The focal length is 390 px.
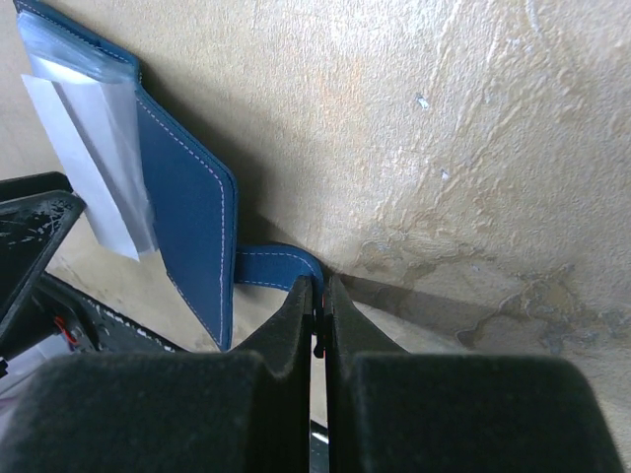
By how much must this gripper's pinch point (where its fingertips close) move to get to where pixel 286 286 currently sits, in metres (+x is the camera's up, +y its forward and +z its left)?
(-0.003, 0.014, 0.014)

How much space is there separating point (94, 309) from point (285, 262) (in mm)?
302

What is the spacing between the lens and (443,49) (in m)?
0.089

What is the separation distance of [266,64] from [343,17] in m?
0.031

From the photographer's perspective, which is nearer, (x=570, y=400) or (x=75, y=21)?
(x=570, y=400)

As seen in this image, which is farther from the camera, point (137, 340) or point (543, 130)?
point (137, 340)

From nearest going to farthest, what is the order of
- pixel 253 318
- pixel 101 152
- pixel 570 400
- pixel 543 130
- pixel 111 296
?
pixel 570 400 → pixel 543 130 → pixel 101 152 → pixel 253 318 → pixel 111 296

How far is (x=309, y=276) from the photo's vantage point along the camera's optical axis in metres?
0.143

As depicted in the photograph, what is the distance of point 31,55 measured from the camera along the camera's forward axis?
14.9 cm

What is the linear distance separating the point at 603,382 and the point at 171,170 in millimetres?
156

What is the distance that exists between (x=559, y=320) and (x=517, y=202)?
0.119 ft

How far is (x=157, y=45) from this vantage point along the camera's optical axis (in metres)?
0.144

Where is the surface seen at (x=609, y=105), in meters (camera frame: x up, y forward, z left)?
(0.027, 0.076, -0.058)

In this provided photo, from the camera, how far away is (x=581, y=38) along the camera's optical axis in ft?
0.243

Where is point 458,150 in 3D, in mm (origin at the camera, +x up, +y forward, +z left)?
(23, 98, -35)

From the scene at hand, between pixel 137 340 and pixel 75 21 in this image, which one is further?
pixel 137 340

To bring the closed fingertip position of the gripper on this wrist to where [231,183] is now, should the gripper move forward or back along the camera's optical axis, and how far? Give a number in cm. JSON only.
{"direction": "back", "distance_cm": 3.0}

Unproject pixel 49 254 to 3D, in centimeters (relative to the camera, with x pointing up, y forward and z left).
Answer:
(-0.6, 17.7, 12.6)

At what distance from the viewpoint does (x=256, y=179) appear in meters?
0.148

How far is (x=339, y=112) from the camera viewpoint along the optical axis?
11.3 cm

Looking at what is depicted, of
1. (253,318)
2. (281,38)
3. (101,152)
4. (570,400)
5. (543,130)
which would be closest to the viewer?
(570,400)

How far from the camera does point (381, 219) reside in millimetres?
123

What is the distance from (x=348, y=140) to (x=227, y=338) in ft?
0.354

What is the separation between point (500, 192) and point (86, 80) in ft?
0.482

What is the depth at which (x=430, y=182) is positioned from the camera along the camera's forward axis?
0.352 ft

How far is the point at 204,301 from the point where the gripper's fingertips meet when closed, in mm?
57

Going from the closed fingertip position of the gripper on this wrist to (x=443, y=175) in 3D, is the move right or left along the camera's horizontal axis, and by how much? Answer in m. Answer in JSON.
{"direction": "right", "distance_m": 0.034}
